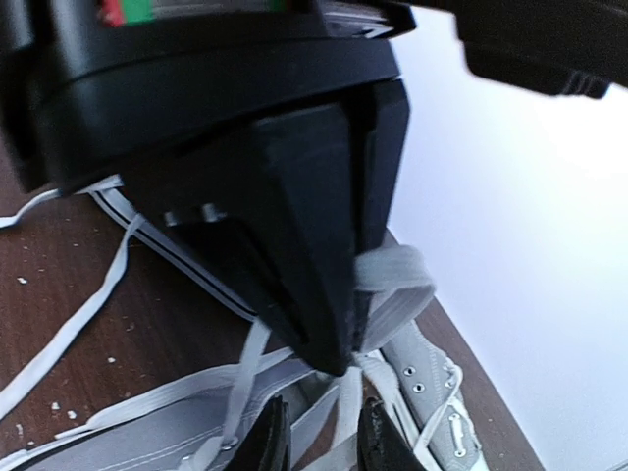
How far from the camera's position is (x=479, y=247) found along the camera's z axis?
530 mm

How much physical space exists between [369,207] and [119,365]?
0.172 meters

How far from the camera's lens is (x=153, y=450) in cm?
13.2

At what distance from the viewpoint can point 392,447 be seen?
0.207 feet

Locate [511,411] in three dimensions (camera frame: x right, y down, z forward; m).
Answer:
(0.346, 0.320, 0.469)

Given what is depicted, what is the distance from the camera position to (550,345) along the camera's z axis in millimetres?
448

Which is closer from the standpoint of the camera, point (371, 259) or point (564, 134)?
point (371, 259)

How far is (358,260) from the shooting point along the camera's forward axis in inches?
2.92

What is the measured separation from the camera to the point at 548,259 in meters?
0.462

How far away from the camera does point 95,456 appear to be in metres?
0.110

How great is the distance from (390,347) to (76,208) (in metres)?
0.282

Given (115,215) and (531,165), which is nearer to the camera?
(115,215)

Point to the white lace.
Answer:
(394, 279)

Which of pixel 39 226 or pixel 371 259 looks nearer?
pixel 371 259

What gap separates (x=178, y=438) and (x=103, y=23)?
0.187 m

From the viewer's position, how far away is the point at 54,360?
0.128 m

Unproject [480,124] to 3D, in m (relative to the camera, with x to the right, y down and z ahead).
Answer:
(0.290, -0.195, 0.529)

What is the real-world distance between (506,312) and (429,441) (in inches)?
13.74
